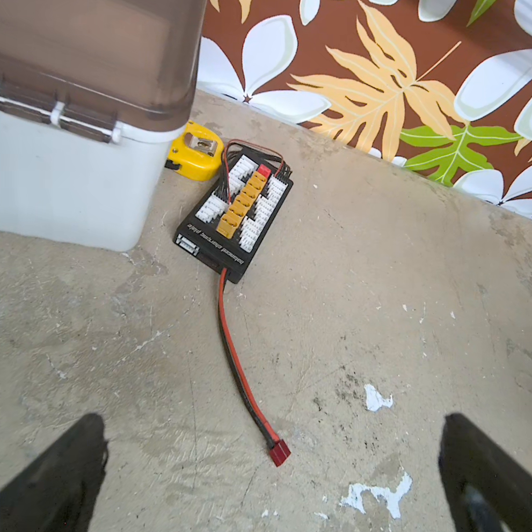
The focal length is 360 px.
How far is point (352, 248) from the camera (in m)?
0.408
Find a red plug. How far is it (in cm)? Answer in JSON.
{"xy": [281, 451], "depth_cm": 25.1}
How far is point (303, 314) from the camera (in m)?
0.331
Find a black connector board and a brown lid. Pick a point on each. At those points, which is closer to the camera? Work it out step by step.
Black connector board: pixel (224, 252), depth ≈ 31.2 cm
Brown lid: pixel (63, 1), depth ≈ 14.4 cm
Depths: 14.4 < 31.2
Closer to the camera: brown lid
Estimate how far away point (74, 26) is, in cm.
15.1
